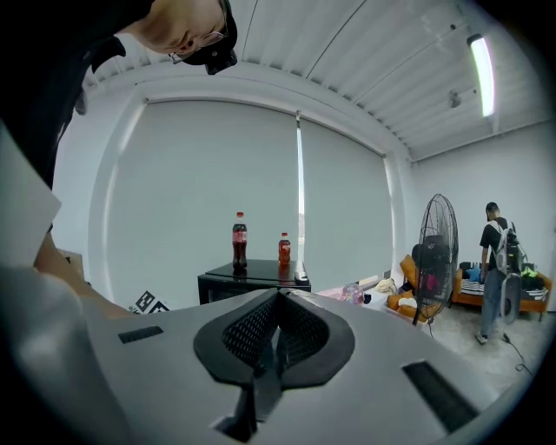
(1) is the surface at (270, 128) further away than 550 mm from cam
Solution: Yes.
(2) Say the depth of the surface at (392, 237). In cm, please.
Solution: 169.0 cm.
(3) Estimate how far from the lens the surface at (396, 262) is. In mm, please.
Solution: 1602 mm.
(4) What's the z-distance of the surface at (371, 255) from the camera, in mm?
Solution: 1482 mm.
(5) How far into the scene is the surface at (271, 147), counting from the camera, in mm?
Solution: 1106 mm.
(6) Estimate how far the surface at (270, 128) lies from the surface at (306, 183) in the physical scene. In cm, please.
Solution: 65.9 cm.
